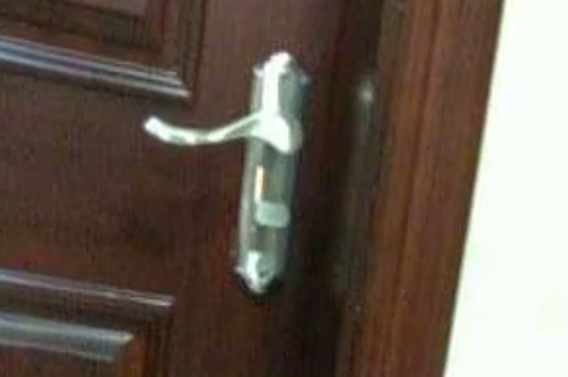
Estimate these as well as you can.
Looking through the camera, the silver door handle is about 498 millimetres away.
